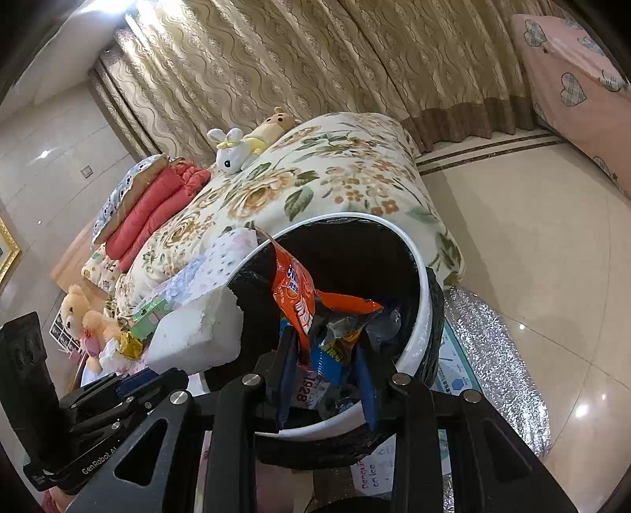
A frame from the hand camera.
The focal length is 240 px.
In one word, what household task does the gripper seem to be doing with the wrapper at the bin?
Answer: Tidying
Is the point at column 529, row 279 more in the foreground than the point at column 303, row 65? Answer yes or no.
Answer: Yes
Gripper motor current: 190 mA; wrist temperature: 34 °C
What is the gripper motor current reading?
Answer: The gripper motor current is 190 mA.
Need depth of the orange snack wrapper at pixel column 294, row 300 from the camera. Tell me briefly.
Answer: I'd estimate 12 centimetres.
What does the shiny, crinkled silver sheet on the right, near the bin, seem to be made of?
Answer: Foil-like material
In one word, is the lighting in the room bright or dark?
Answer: Bright
